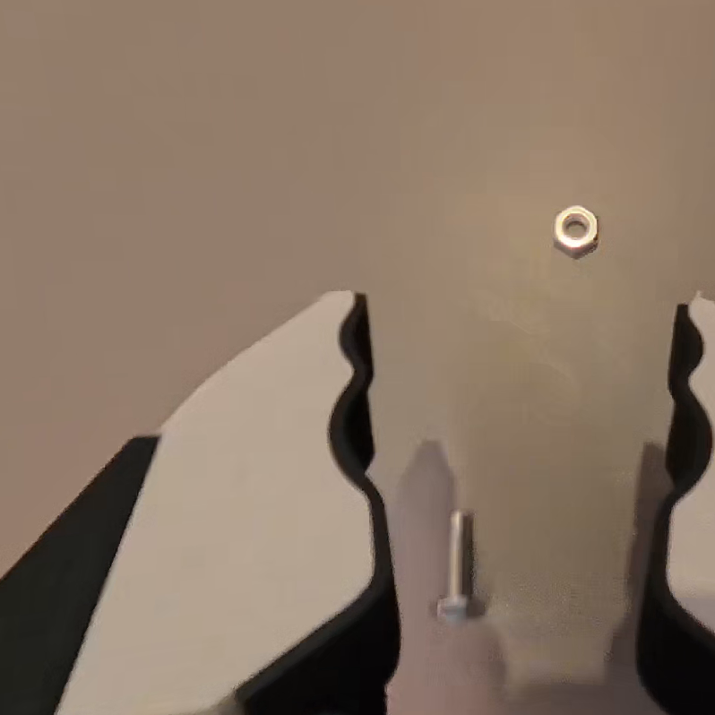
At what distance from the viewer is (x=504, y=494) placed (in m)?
0.215

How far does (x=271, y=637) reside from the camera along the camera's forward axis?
0.071 m

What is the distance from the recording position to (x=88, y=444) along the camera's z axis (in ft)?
0.833

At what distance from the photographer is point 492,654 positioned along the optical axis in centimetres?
20.8

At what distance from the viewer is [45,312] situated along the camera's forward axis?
26.6 cm

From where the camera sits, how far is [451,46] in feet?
0.796

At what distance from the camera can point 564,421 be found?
0.213m

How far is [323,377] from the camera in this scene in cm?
10.5

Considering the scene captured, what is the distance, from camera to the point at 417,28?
0.811 ft
